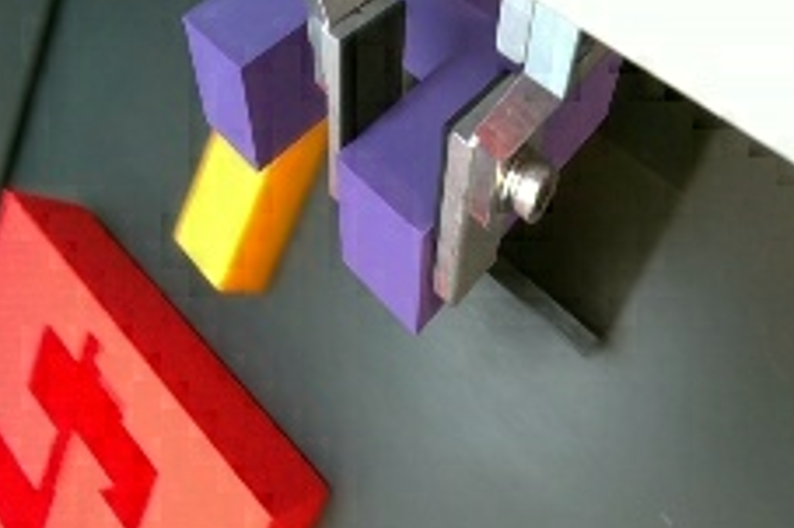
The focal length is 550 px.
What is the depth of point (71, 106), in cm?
37.9
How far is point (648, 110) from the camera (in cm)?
21.7
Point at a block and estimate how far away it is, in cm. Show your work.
Location: (236, 222)
Opposite edges: (197, 178), (295, 215)
Span in the image = sqrt((295 - 197)^2 + (215 - 178)^2) = 105 px
True span: about 5.2 cm
Depth = focal length * true span / span in the image = 550 * 5.2 / 105 = 27.2 cm
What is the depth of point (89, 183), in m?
0.371
